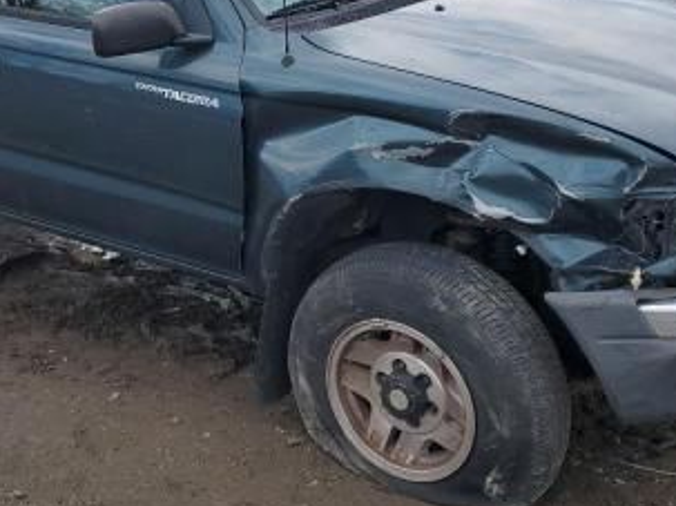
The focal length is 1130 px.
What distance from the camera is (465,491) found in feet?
10.5

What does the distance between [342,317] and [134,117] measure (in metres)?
0.93

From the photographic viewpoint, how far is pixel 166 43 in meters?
3.19

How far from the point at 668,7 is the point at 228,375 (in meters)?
1.91

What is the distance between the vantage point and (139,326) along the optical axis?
436cm

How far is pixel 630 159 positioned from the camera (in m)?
2.74

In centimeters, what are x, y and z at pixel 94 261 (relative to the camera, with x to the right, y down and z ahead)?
(-108, 4, 495)

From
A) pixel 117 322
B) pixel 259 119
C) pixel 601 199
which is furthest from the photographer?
pixel 117 322

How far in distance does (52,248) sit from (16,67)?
1569mm

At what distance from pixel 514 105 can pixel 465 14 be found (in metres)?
0.69

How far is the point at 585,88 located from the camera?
116 inches

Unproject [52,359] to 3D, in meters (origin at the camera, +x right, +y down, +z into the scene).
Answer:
(-1.06, 0.40, 4.11)

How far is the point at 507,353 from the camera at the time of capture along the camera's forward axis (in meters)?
2.96

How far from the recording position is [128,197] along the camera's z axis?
3.64 meters

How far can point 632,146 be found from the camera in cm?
275

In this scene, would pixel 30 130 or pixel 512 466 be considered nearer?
pixel 512 466

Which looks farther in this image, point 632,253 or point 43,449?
point 43,449

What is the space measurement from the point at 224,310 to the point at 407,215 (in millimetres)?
1450

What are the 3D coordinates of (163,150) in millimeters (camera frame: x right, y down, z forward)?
(-541, -319, 3463)

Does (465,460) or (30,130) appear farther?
(30,130)

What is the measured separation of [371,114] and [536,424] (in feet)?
3.00

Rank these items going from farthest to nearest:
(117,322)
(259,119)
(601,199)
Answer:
1. (117,322)
2. (259,119)
3. (601,199)

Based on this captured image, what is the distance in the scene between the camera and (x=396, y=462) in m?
3.32
